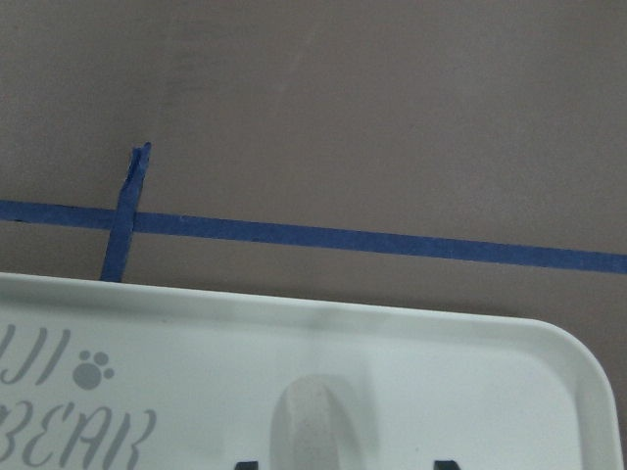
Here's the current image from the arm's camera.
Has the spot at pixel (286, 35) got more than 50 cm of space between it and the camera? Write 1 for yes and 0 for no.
0
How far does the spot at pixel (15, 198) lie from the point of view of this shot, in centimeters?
~21.4 cm
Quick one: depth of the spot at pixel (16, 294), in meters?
~0.193 m
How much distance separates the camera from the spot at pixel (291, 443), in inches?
~7.3 in
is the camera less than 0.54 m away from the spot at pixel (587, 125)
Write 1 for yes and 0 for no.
1
